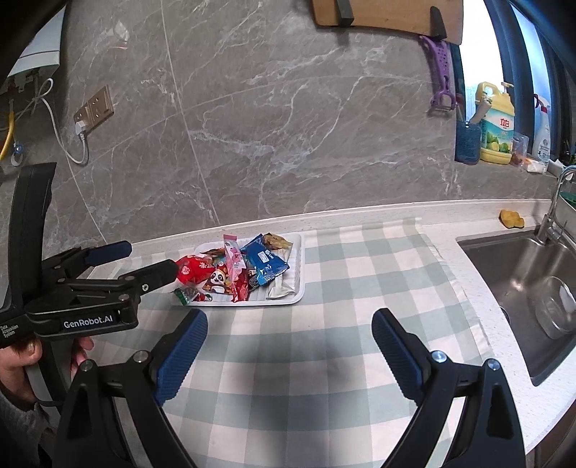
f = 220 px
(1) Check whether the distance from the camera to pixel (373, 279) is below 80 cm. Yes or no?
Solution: yes
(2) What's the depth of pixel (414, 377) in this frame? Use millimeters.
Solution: 63 mm
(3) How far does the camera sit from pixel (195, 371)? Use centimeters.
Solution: 27.5 cm
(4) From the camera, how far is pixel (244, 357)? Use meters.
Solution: 0.289 m
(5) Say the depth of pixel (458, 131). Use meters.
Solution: 0.333 m
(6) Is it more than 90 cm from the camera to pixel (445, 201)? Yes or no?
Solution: no
